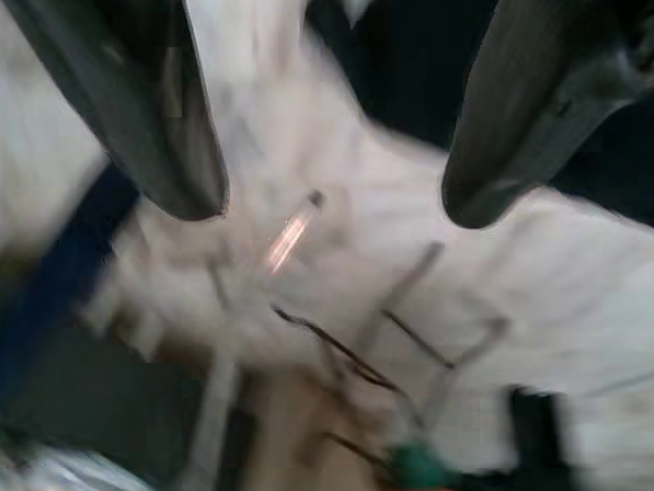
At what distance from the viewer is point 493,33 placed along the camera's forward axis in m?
0.074

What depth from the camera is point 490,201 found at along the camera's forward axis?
3.31 inches

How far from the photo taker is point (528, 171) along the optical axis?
0.236 ft

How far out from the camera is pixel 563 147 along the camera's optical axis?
0.221 feet

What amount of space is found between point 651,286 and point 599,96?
3.542 ft

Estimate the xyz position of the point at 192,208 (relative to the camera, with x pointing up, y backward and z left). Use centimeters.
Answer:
(0.8, -9.2, 2.8)

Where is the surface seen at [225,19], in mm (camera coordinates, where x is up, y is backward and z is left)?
(417, -801, 187)

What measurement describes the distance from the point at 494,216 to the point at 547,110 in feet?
0.112

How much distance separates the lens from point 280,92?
2.879ft

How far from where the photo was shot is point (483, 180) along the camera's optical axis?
7.9 centimetres

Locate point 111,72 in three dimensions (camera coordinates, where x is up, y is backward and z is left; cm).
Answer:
(3.1, -7.9, 3.9)

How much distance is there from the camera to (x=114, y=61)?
0.077 meters

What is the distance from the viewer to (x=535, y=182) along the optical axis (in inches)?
3.06

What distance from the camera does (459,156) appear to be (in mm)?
89
